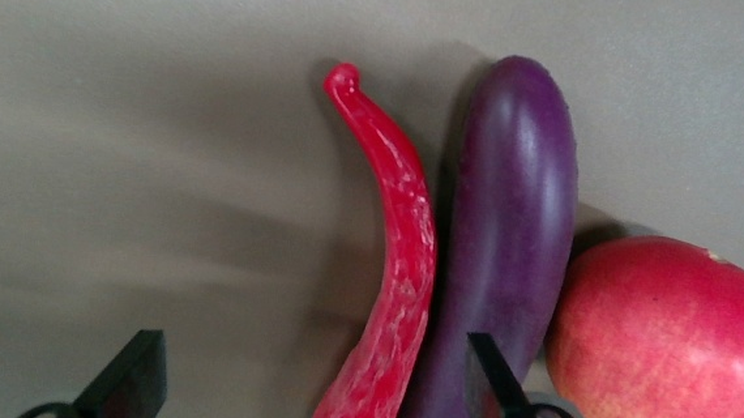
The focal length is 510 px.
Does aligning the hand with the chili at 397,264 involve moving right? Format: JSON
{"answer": true}
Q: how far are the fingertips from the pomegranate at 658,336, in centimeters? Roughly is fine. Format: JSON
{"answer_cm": 11}
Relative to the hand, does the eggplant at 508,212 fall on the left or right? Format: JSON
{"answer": "right"}
